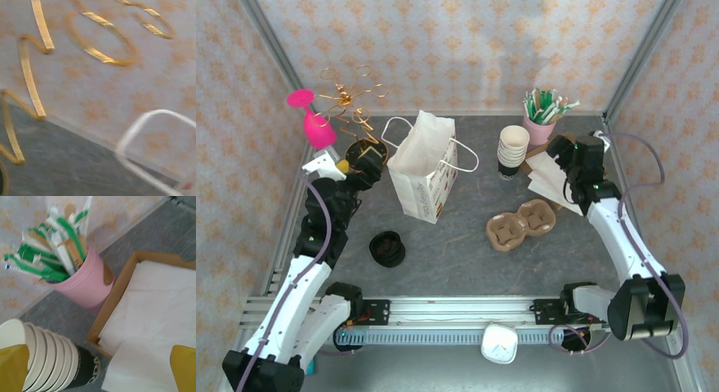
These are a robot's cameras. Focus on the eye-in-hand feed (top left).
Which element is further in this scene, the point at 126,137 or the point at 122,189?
the point at 126,137

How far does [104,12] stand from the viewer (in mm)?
542

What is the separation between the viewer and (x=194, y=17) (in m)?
0.531

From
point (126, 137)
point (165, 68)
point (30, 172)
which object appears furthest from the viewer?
point (126, 137)

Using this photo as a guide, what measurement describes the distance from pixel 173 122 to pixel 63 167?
0.771ft

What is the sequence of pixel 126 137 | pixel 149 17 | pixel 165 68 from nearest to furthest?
1. pixel 149 17
2. pixel 165 68
3. pixel 126 137

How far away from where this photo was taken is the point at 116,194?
0.547 meters

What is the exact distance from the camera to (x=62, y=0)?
0.540 meters

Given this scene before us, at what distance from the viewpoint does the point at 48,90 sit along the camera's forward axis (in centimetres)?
62.7

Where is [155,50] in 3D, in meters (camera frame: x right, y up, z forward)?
(0.099, 0.082, 0.567)

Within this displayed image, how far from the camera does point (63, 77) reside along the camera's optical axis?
0.610 metres

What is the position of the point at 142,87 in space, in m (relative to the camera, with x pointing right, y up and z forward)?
(0.082, 0.019, 0.606)

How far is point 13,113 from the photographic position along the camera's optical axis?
577 mm

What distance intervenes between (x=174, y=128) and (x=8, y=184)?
0.332 metres

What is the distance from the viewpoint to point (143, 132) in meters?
0.658

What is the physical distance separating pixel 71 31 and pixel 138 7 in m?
0.118

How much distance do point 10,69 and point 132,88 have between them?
0.220 m

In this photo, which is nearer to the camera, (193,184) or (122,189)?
(193,184)

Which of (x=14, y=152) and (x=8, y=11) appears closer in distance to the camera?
(x=14, y=152)

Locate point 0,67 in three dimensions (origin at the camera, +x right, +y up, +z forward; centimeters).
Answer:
(-16.9, 5.2, 61.1)

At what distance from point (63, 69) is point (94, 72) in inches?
2.11

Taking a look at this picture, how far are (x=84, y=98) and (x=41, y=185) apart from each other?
19.5cm

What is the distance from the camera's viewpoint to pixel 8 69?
61.1 cm
